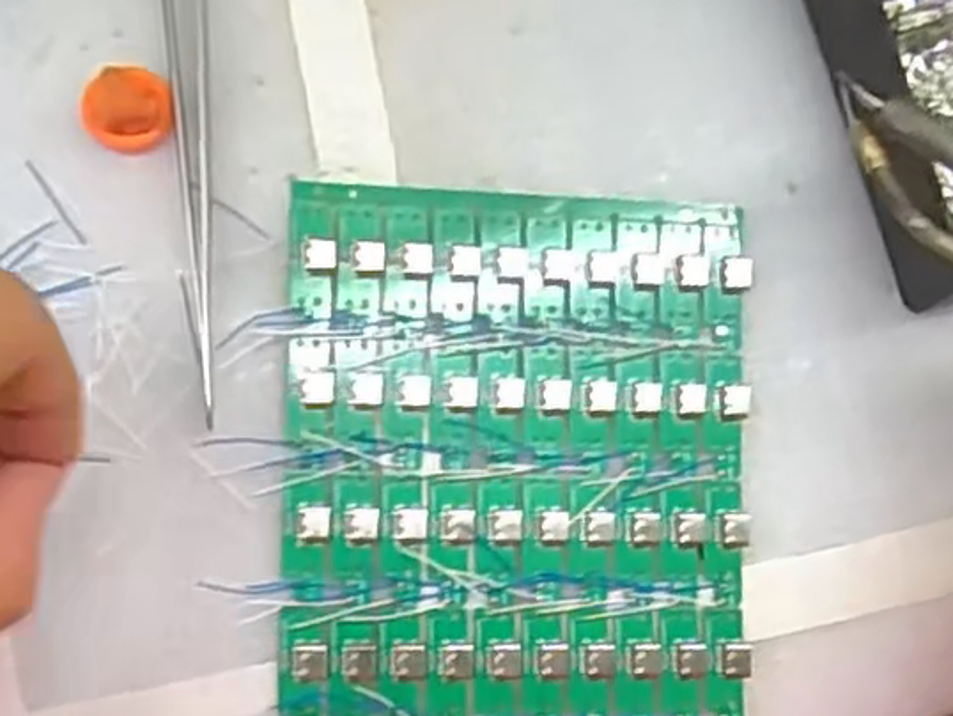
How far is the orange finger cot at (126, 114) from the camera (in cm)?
26.2
